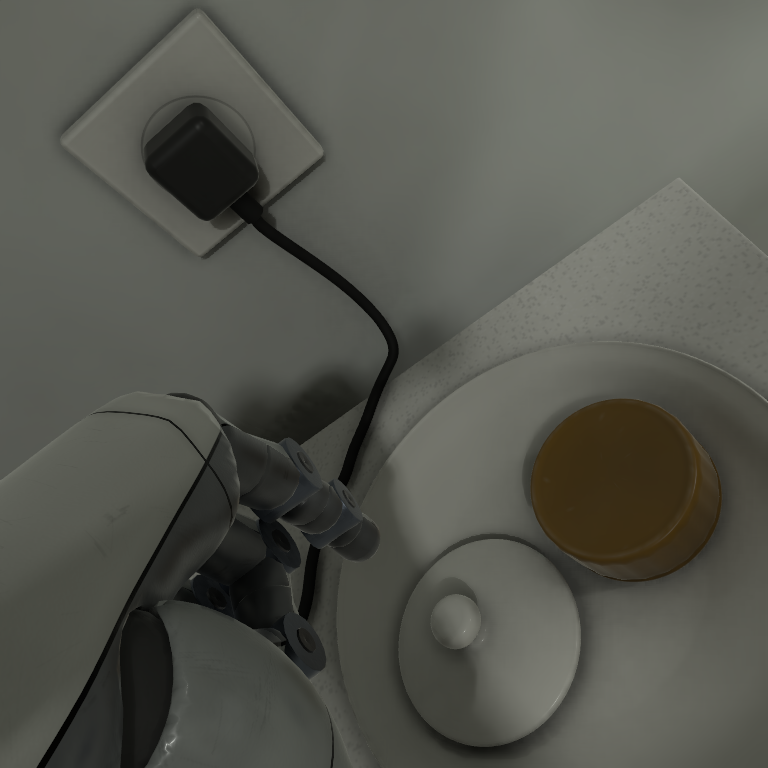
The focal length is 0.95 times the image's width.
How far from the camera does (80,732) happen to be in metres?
0.075

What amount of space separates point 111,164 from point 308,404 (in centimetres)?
19.9

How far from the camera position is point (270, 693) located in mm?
97

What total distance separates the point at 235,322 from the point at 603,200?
22.3 centimetres

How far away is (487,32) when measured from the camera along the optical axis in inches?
13.31

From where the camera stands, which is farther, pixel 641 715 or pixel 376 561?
pixel 376 561

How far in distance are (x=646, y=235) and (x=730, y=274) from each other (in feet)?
0.163

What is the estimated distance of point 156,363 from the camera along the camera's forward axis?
0.418 meters

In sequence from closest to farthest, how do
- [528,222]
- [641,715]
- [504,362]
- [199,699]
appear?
[199,699] → [641,715] → [504,362] → [528,222]

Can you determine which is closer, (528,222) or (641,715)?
(641,715)

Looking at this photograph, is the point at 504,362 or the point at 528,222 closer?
the point at 504,362

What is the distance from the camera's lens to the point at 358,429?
394 mm

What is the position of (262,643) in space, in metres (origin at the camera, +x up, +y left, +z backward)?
(-0.036, 0.017, -0.103)

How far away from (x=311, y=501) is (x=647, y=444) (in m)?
0.139

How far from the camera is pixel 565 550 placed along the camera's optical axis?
26.6 cm

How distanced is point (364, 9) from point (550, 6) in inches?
3.49

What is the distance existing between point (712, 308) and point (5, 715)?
31.0cm

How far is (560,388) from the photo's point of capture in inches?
12.80

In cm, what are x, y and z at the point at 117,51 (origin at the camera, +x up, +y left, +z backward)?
(13.8, 11.0, -30.2)

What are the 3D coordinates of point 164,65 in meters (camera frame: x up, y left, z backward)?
(0.132, 0.091, -0.302)

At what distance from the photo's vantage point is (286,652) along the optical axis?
0.511 feet

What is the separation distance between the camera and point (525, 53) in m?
0.350

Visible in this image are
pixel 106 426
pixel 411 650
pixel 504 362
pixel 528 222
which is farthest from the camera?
pixel 528 222
